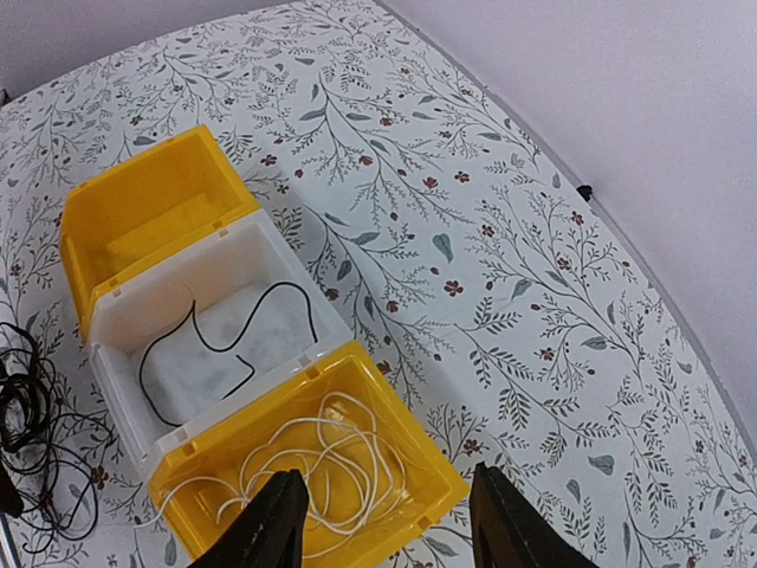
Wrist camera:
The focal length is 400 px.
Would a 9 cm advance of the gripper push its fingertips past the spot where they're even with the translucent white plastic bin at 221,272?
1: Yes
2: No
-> 2
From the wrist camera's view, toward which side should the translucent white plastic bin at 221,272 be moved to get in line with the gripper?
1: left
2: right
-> 2
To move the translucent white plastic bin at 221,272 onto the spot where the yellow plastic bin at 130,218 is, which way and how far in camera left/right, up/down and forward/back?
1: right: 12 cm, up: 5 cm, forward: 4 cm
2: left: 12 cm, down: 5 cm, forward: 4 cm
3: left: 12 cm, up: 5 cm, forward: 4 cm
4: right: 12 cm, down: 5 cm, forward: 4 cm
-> 3
